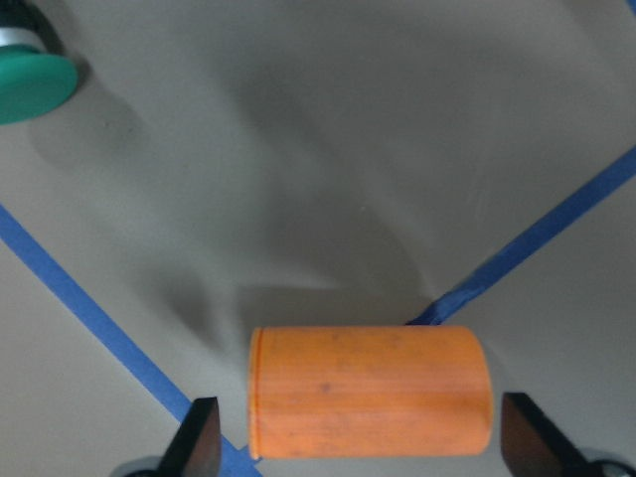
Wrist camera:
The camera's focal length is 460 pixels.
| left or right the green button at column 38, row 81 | left |
